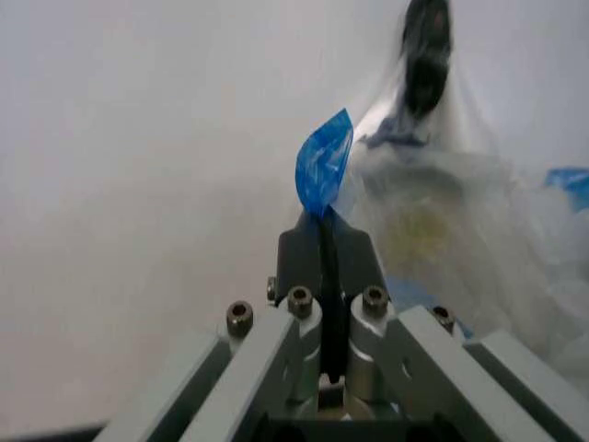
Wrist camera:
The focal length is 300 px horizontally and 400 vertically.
Given the point at (490, 155) and the point at (549, 159), the farther one from the lens is the point at (549, 159).
Between the point at (123, 277) and the point at (216, 84), the one closer to the camera is the point at (216, 84).
From the lens, the point at (236, 155) is about 0.393 m away.
The range from the camera to the point at (150, 229) is 0.417 m.
